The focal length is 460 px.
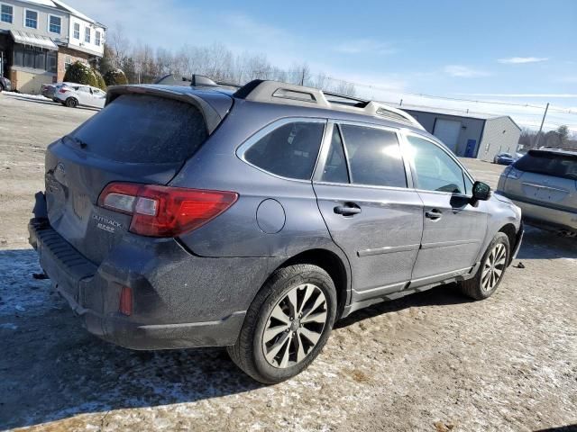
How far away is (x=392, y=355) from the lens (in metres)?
3.63

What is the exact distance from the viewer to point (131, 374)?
9.60 feet

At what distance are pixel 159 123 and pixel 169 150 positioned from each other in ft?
0.99

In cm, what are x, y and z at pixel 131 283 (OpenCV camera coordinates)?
(-81, 35, 235)

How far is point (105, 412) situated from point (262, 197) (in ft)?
4.89

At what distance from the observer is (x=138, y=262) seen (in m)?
2.37

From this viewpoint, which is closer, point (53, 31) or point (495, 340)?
point (495, 340)

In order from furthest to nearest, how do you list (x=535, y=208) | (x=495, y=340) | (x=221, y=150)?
1. (x=535, y=208)
2. (x=495, y=340)
3. (x=221, y=150)

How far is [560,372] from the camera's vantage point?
377 centimetres

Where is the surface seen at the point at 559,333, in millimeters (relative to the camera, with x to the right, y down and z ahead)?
(2687, 1167, 4555)

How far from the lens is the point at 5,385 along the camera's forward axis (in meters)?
2.67

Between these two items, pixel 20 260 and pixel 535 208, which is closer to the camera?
pixel 20 260

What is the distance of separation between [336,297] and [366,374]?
2.00 ft

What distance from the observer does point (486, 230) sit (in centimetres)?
477

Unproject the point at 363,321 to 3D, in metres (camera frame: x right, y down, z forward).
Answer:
(0.68, 0.96, 4.17)

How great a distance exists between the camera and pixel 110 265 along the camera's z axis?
2.43 meters

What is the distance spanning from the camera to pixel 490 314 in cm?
481

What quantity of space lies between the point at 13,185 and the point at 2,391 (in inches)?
210

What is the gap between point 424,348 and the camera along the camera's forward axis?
3.83m

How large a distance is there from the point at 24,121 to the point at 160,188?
15.7m

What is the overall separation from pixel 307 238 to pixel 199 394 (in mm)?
1173

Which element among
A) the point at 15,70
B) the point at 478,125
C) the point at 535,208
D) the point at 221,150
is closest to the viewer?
the point at 221,150

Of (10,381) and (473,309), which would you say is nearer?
(10,381)
